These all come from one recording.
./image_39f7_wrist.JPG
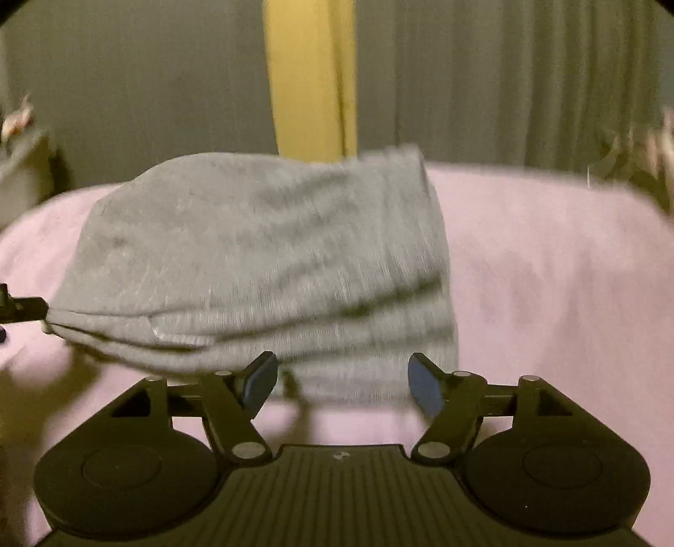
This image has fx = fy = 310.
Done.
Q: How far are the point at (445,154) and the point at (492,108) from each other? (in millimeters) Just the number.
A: 266
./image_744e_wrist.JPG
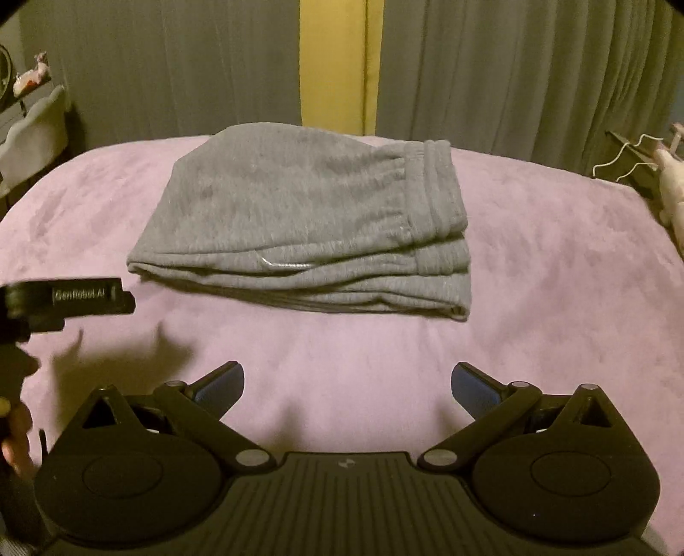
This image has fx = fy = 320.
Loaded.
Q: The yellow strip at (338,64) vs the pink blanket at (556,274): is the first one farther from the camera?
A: Yep
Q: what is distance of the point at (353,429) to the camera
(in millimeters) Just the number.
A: 214
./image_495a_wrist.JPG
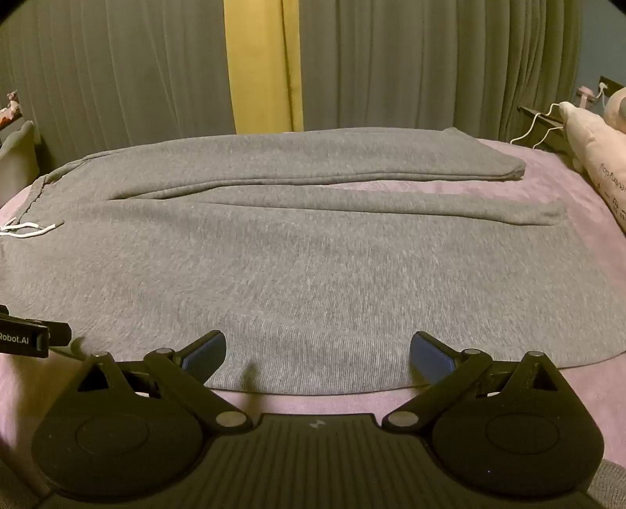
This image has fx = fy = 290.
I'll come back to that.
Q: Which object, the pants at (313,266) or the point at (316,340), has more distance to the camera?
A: pants at (313,266)
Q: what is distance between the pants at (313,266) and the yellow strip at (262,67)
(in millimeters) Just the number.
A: 1071
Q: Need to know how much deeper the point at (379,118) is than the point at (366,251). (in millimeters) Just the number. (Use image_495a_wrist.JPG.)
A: 882
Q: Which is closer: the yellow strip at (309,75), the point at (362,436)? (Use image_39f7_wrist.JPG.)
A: point at (362,436)
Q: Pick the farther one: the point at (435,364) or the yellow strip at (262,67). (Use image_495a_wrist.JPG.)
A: yellow strip at (262,67)
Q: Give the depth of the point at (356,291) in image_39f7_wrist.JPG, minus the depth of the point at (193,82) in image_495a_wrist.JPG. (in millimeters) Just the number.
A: -783
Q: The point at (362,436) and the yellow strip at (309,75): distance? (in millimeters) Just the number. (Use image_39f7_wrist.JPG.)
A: 1056
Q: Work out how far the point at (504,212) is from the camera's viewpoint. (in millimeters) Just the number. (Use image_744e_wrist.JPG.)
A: 397
